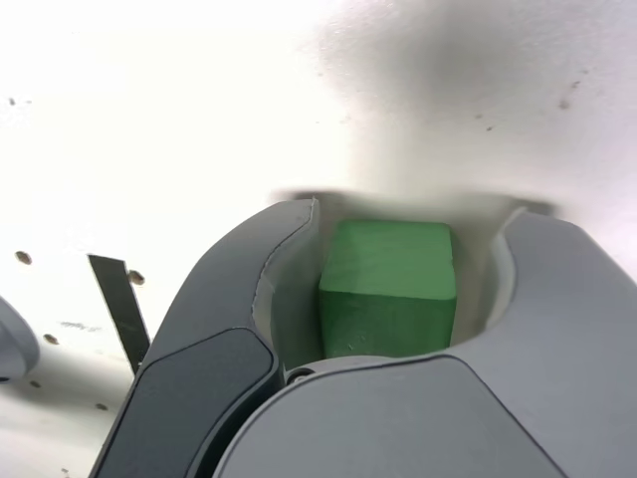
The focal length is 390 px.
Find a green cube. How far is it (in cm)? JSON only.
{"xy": [388, 281], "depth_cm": 11.2}
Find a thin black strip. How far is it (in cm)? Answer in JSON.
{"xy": [109, 269], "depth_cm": 18.9}
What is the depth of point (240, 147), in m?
0.137
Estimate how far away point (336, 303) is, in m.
0.113
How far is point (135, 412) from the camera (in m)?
0.063
